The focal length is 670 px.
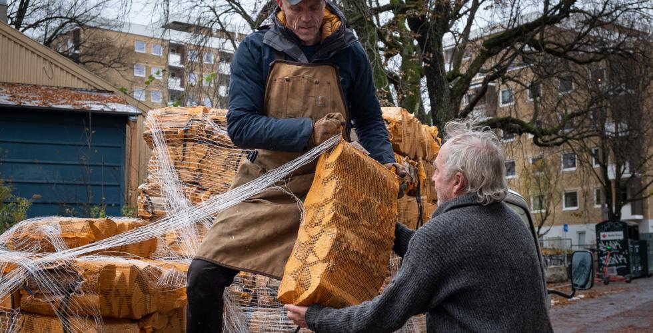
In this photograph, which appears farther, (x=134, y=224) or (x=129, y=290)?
(x=134, y=224)

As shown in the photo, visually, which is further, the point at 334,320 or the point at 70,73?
the point at 70,73

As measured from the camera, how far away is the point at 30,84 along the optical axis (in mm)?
12398

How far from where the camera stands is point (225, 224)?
272 centimetres

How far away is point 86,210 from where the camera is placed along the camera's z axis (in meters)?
8.28

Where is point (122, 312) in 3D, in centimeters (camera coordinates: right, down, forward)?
(-92, 66, 304)

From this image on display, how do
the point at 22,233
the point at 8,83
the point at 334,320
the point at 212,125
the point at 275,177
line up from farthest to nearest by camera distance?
the point at 8,83, the point at 212,125, the point at 22,233, the point at 275,177, the point at 334,320

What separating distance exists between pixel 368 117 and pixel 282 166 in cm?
59

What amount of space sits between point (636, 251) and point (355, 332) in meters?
23.2

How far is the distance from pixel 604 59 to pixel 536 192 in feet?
62.6

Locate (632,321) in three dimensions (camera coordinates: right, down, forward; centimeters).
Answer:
(496, 251, 1093)

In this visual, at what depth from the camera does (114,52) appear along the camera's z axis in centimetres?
2706

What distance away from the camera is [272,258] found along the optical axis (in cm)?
268

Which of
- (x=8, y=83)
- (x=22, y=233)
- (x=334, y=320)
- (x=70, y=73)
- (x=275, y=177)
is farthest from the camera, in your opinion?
(x=70, y=73)

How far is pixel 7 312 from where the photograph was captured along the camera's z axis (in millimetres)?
2781

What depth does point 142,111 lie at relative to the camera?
38.0 ft

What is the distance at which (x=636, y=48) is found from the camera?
44.8 feet

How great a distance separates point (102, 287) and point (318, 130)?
1.20m

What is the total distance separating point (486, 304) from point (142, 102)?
11.1m

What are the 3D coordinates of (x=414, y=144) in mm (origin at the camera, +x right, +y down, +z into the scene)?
(559, -137, 4266)

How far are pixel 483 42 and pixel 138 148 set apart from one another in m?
7.36

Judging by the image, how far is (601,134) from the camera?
53.2 ft

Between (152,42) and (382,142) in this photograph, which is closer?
(382,142)
